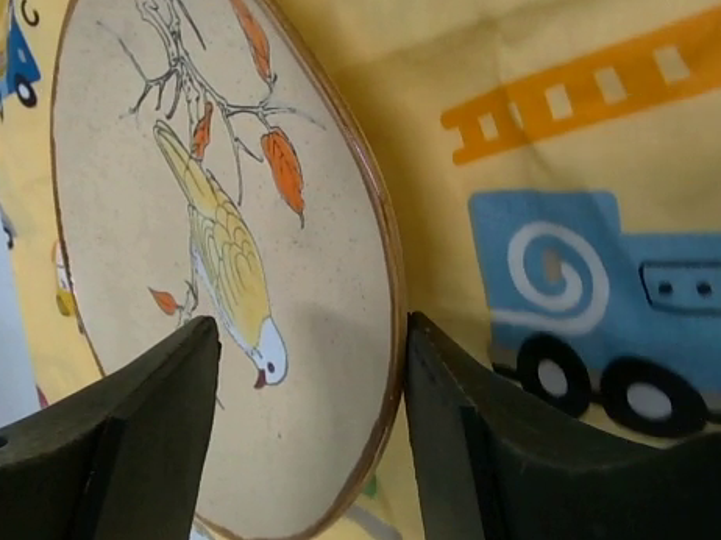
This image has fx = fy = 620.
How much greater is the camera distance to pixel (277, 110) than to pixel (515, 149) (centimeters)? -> 3.6 cm.
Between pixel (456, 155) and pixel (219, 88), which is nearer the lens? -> Pixel (456, 155).
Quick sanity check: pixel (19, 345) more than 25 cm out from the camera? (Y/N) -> Y.
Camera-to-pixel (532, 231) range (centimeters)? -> 13.3 cm.
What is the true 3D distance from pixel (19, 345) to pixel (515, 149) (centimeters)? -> 45.1 cm.
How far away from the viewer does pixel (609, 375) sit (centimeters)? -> 12.8 cm.
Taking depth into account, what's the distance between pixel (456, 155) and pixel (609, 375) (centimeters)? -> 5.7 cm.
